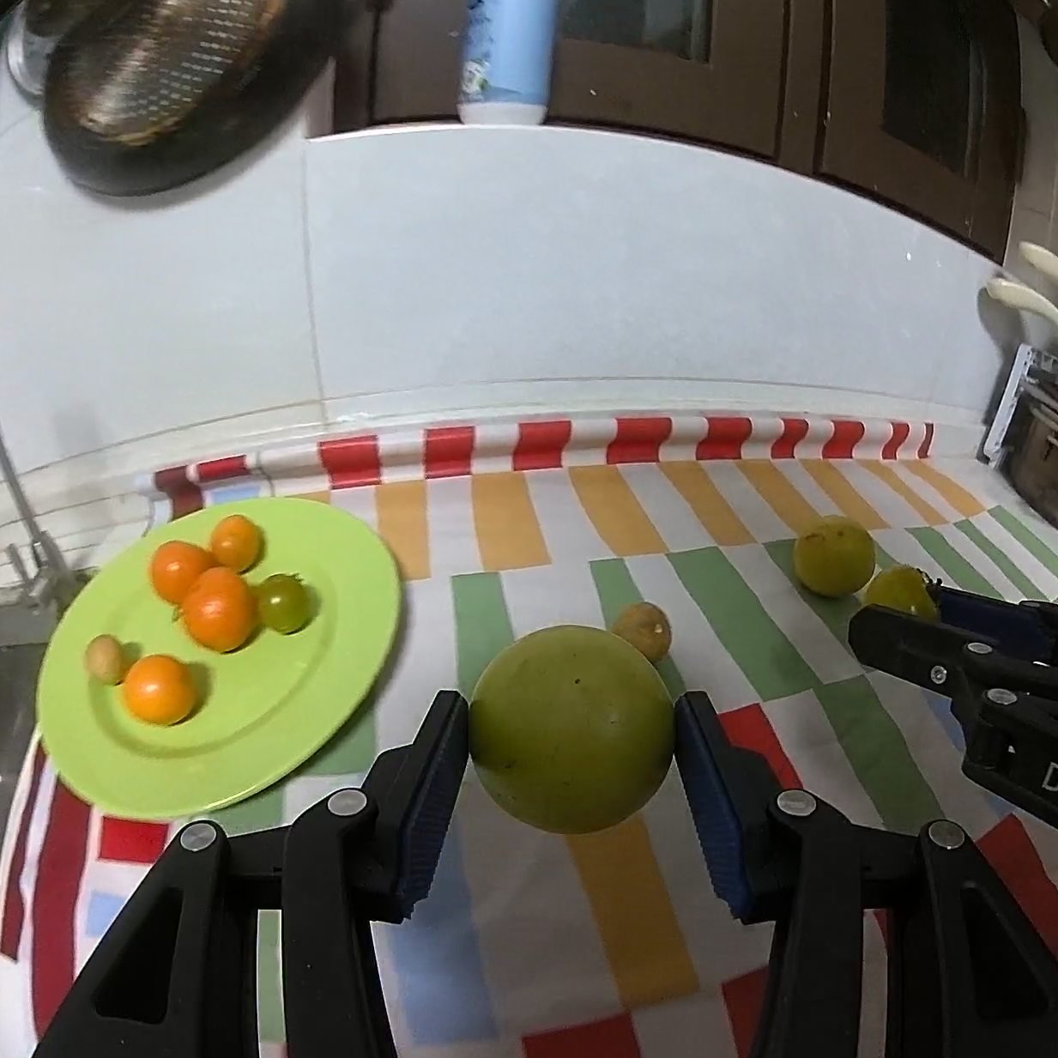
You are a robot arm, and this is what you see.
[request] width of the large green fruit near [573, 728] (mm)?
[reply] 44
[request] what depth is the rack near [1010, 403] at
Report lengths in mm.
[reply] 446
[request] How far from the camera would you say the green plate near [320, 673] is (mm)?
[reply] 213
